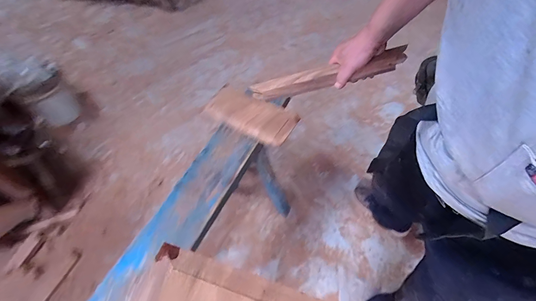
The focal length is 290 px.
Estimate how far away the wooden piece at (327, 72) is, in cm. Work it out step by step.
Endpoints: (253, 96), (407, 56)
Physical size: about 33.5 cm
Size in the image = sqrt((407 - 253)^2 + (96 - 56)^2) = 159 px
Depth = focal length * physical size / size in the image = 290 * 33.5 / 159 = 61.1 cm
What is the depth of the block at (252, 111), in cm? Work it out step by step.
Endpoints: (211, 99), (290, 133)
Physical size: about 26.8 cm
Size in the image = sqrt((290 - 211)^2 + (133 - 99)^2) = 86 px
Depth = focal length * physical size / size in the image = 290 * 26.8 / 86 = 90.4 cm
